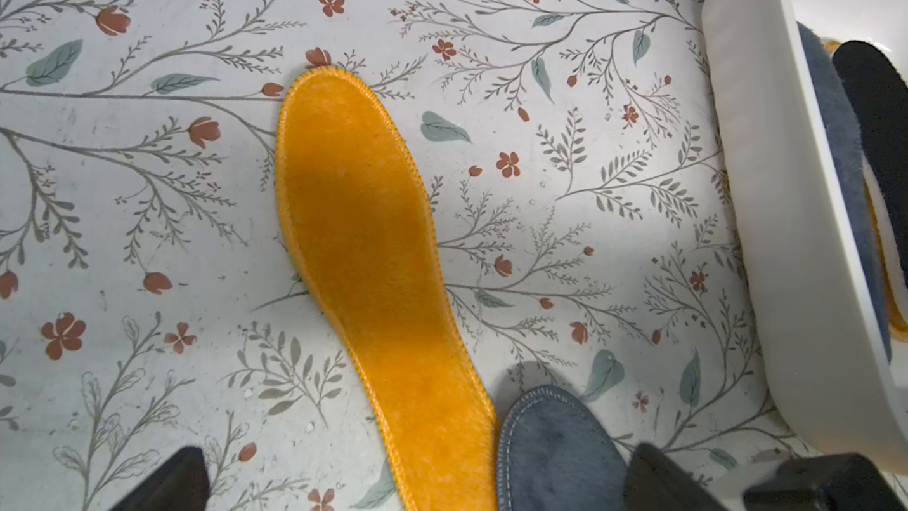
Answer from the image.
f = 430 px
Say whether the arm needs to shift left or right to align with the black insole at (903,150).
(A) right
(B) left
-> (A) right
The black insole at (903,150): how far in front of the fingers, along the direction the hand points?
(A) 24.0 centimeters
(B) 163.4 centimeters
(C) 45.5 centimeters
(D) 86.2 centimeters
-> (A) 24.0 centimeters
